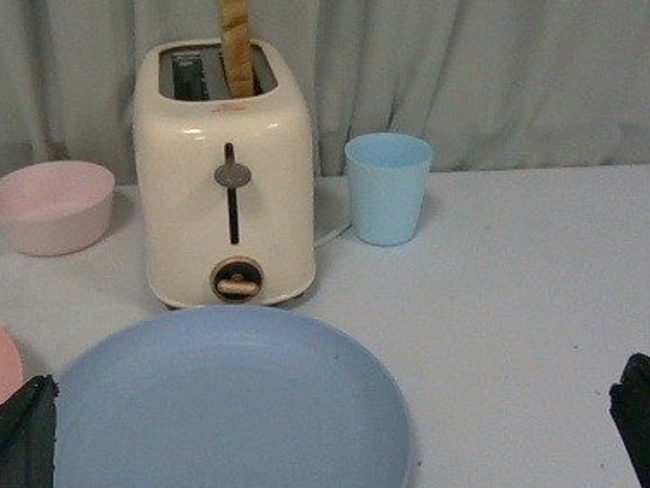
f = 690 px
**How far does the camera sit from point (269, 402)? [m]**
0.450

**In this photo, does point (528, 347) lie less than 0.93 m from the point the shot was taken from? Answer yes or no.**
yes

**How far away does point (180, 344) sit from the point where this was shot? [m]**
0.482

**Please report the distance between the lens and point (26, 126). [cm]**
65.2

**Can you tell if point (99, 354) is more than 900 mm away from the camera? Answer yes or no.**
no

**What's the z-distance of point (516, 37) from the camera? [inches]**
26.2

